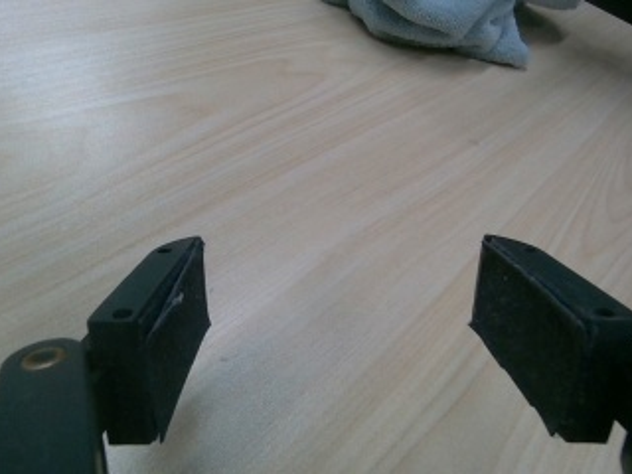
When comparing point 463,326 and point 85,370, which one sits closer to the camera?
point 85,370

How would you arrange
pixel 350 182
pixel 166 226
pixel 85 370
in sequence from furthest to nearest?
1. pixel 350 182
2. pixel 166 226
3. pixel 85 370

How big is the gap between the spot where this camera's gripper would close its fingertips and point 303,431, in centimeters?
5.4

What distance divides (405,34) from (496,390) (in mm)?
235

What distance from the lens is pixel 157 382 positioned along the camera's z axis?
0.072 meters

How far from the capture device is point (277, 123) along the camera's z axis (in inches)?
8.46

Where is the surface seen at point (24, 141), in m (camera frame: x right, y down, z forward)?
(-0.116, -0.038, 0.166)

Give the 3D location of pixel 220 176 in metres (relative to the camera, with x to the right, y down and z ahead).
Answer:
(-0.041, -0.026, 0.183)

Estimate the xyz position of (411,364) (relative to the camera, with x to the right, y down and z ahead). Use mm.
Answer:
(34, 45, 153)

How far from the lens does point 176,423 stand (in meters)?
0.121

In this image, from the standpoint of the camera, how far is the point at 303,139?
213 millimetres

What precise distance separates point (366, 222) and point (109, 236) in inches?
4.10

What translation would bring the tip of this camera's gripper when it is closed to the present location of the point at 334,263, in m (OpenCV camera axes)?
(0.002, 0.003, 0.058)

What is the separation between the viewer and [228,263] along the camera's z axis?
158mm

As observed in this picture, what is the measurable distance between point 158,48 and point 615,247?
26.4cm

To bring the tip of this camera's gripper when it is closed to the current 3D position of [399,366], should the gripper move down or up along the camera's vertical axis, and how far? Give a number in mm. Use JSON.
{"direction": "down", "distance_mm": 38}

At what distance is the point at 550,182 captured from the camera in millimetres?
248

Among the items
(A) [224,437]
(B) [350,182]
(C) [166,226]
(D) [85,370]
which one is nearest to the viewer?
(D) [85,370]

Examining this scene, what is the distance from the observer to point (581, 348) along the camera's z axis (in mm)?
69

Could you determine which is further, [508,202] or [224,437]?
[508,202]

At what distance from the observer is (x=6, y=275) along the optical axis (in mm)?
132

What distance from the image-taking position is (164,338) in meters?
0.076

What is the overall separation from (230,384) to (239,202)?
0.075 metres

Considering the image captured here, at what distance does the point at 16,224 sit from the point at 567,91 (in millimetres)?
366

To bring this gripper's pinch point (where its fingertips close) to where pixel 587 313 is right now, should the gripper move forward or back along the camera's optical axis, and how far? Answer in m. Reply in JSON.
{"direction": "back", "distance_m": 0.044}

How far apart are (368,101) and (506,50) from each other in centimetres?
14.3

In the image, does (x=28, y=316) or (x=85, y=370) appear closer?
(x=85, y=370)
